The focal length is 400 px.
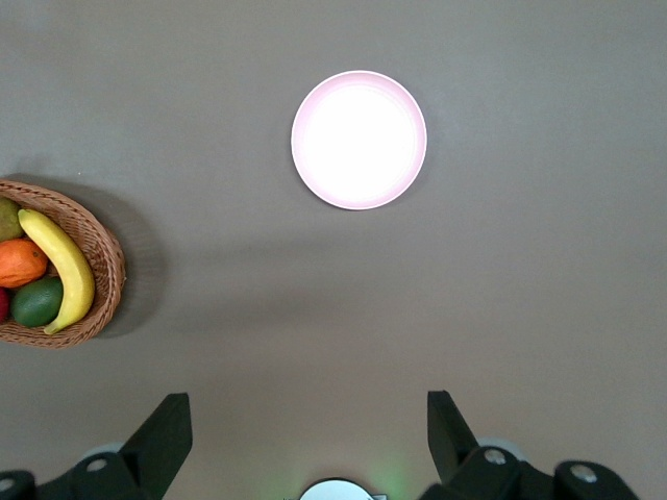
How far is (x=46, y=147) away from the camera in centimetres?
62.1

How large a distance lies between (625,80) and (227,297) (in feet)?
2.244

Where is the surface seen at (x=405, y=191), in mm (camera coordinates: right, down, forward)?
(107, -93, 617)

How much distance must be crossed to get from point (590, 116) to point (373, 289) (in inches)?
16.27

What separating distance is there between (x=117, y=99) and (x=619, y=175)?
30.28 inches

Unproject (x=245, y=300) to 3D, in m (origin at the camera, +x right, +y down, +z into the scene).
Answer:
(-0.148, 0.080, 0.659)

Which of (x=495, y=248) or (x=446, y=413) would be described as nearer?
(x=446, y=413)

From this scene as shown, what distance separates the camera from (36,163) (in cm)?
62.6

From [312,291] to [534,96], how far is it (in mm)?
445

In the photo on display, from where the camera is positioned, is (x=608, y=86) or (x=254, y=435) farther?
(x=254, y=435)

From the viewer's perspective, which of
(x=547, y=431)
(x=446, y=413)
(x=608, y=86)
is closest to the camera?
(x=446, y=413)

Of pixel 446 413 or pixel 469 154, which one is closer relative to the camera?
pixel 446 413

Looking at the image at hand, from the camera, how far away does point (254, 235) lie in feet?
2.092

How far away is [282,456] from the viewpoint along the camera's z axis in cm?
71.0

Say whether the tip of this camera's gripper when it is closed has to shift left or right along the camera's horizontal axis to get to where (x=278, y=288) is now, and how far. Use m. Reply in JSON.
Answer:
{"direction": "left", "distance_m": 0.082}

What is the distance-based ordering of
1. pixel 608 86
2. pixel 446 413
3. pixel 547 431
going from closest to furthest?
pixel 446 413 < pixel 608 86 < pixel 547 431

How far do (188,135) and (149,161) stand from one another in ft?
0.243

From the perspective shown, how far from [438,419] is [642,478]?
82.9 centimetres

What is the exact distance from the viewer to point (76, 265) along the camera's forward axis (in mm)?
605

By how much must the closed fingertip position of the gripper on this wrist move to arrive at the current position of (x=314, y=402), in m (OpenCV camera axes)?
(-0.026, 0.199, 0.525)

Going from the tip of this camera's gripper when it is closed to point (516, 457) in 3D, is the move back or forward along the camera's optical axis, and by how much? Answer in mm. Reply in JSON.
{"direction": "back", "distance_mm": 61}

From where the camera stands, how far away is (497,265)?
2.086 feet

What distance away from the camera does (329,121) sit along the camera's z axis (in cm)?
59.0

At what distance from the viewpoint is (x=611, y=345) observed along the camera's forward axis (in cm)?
65.5

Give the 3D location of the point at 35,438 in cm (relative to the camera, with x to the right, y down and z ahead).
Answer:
(-53.8, 33.4, 71.7)

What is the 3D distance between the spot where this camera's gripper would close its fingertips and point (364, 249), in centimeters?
48.1

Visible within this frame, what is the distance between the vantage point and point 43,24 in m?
0.588
